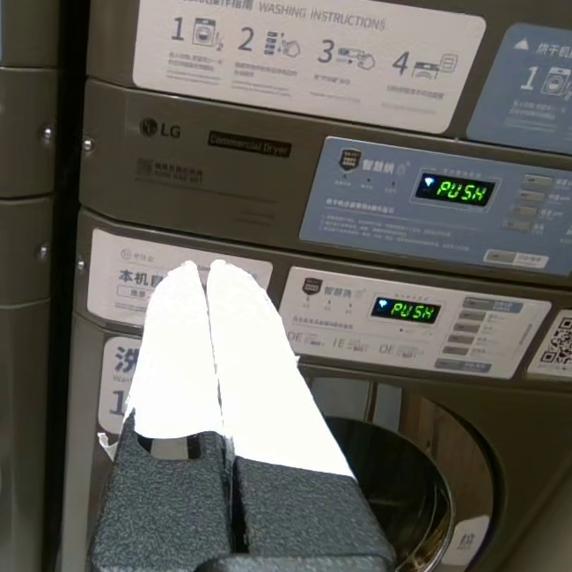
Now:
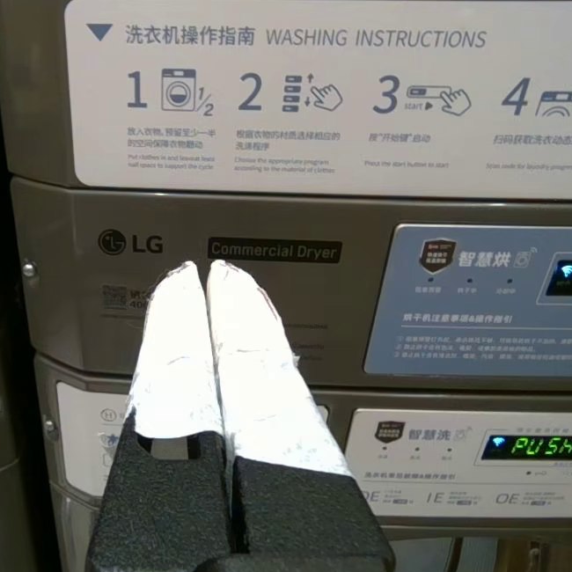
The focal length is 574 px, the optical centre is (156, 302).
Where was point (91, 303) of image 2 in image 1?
[127, 169]
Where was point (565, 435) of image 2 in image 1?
[426, 303]
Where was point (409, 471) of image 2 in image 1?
[323, 319]
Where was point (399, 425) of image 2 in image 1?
[319, 282]
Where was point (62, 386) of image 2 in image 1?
[96, 232]
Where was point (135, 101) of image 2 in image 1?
[177, 36]
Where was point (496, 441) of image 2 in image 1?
[381, 302]
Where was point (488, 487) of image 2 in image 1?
[374, 338]
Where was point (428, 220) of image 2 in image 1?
[345, 135]
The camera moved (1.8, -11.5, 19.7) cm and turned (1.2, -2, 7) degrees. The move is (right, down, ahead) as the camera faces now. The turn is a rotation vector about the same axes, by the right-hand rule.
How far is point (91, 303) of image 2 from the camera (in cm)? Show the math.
Match in image 1: (127, 169)
Lens distortion: small
With the camera's turn undone = (127, 169) rotated by (-1.2, 2, -7) degrees = (132, 185)
Parallax in y = 185 - 303 = -118 px
Pixels from centre = 185 - 302 = -117 px
Depth = (focal length · move down - pixels from centre · move ahead) / parallax = (574 · (-11.5) - (-117) · 19.7) / (-118) = (-6601 - (-2304.9)) / (-118) = -4296.1 / (-118) = 36.4 cm
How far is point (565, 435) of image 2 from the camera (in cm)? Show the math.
Match in image 1: (426, 303)
Lens distortion: too large to triangulate
Estimated depth ≈ 39.5 cm
